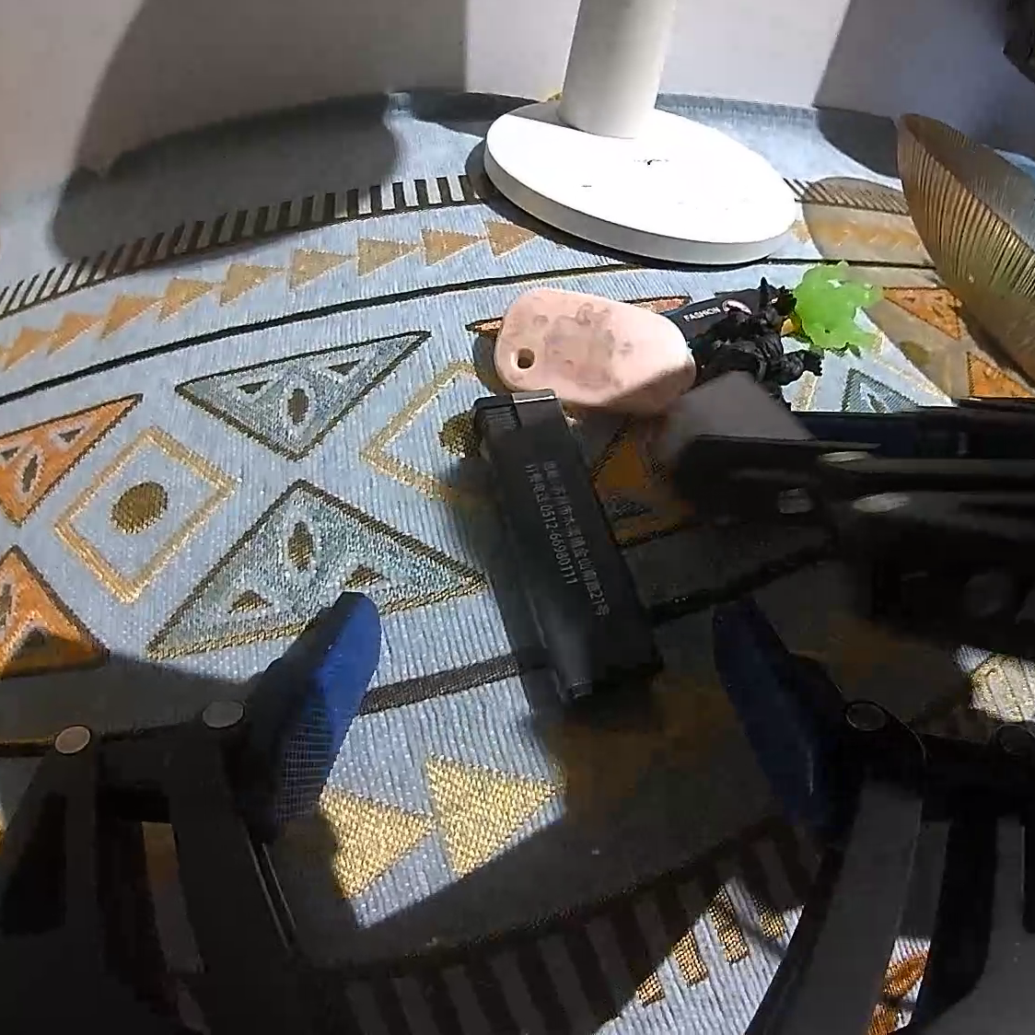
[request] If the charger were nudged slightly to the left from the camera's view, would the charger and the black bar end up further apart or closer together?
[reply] Closer together
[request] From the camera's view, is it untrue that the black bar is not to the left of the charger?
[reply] Yes
